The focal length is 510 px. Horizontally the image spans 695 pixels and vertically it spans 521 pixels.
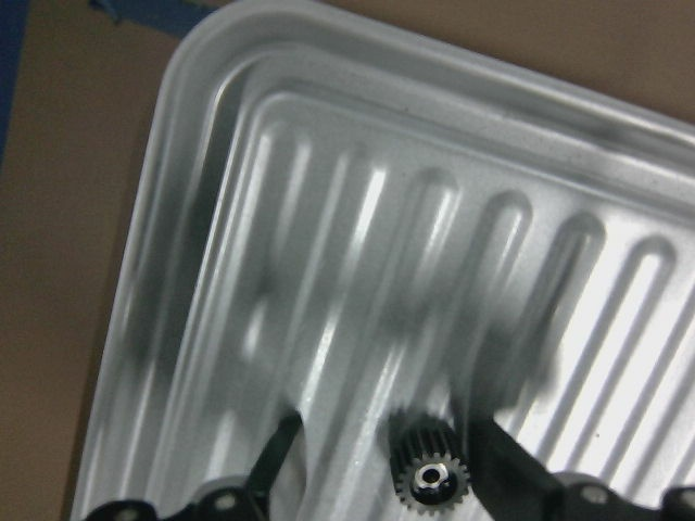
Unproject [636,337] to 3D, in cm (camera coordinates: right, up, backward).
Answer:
(7.8, -2.1, -13.7)

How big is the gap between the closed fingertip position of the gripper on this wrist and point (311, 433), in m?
0.028

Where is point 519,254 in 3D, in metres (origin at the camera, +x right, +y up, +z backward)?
(0.045, 0.002, -0.133)

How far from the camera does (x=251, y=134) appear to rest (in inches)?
5.05

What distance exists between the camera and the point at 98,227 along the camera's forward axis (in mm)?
136

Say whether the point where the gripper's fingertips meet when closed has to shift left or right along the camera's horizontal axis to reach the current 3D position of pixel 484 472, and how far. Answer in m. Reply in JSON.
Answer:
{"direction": "right", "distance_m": 0.020}

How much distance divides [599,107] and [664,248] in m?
0.042

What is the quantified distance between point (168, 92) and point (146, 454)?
0.103 m

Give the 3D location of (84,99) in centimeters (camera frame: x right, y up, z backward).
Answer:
(-6.8, 4.1, -12.9)

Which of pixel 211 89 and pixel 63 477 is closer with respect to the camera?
pixel 211 89

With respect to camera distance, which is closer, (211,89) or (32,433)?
(211,89)

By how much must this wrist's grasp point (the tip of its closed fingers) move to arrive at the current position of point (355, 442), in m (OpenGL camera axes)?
(-0.010, 0.005, 0.014)

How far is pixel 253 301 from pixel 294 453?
4.1 centimetres

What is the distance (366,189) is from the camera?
131 mm

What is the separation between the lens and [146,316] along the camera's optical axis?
13.9cm

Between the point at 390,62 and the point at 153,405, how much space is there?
0.373ft

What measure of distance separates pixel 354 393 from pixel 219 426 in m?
0.041

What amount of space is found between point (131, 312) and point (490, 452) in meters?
0.101

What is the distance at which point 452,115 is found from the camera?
126 millimetres

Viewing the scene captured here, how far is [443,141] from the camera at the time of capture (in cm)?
12.8

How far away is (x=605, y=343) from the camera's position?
138 mm

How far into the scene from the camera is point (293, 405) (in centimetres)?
14.4

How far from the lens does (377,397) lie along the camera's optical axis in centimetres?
14.3
